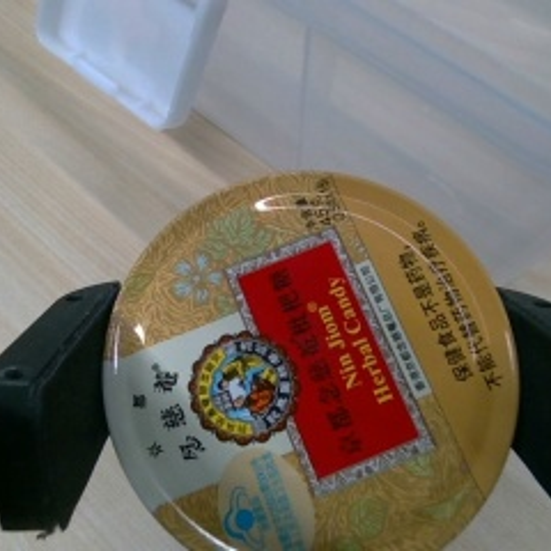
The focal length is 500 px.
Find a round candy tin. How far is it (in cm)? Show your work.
Pixel: (313, 370)
Endpoints: (106, 360), (513, 360)
Size in the image = 513 - 106 = 407 px
Actual size ~ 5.9 cm
Distance = focal length * actual size / size in the image = 500 * 5.9 / 407 = 7.2 cm
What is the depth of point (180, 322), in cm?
7.4
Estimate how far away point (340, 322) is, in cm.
7.3
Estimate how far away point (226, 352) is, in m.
0.07
